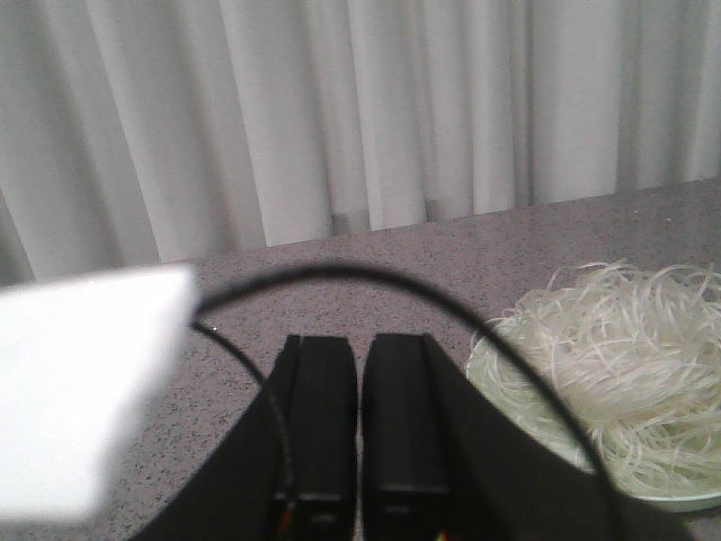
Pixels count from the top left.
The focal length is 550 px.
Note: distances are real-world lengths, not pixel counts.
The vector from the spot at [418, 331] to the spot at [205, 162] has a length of 36.1 cm.
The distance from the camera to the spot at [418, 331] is 46.6 cm.
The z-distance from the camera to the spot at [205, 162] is 67.5 cm.
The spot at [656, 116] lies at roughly 68.6 cm from the camera.
